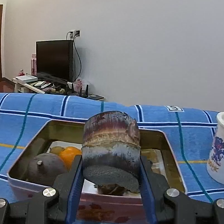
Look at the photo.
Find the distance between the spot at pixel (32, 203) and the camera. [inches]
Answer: about 2.5 inches
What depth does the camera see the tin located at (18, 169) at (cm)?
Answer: about 18.1 centimeters
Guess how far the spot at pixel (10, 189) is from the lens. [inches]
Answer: about 7.1 inches
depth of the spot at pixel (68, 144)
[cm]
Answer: about 29.4 centimeters
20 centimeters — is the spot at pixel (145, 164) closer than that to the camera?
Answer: yes
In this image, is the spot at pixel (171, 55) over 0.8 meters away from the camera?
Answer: yes
